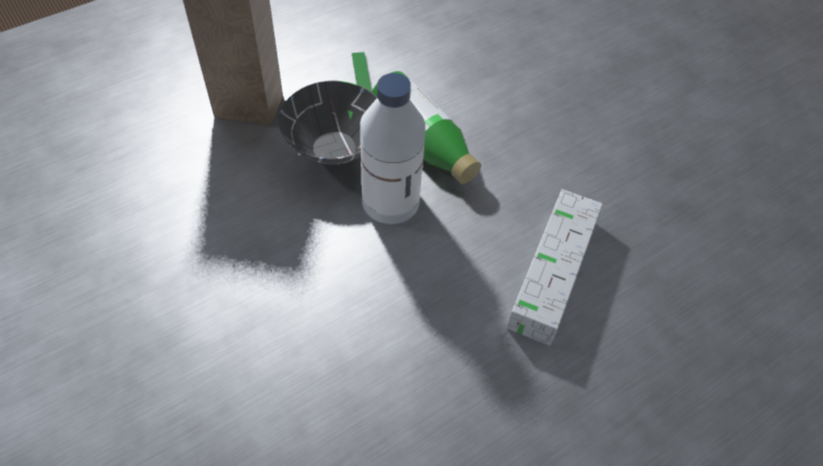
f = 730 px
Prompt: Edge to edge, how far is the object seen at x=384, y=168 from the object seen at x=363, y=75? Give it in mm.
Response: Approximately 118 mm

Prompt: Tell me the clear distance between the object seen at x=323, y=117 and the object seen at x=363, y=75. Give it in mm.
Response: Approximately 44 mm

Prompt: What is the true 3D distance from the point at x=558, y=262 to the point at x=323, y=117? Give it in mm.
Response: Approximately 308 mm

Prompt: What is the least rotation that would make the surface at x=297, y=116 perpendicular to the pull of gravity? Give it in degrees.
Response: Approximately 56 deg

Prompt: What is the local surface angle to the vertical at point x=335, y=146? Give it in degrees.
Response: Approximately 90 deg

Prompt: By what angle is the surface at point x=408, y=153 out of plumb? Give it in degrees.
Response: Approximately 0 deg

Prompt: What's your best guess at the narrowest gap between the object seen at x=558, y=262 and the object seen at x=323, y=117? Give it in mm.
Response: Approximately 193 mm

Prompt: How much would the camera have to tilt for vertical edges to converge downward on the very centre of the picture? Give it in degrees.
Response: Approximately 35 deg

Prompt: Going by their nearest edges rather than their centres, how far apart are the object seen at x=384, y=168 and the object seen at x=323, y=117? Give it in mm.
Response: Approximately 6 mm

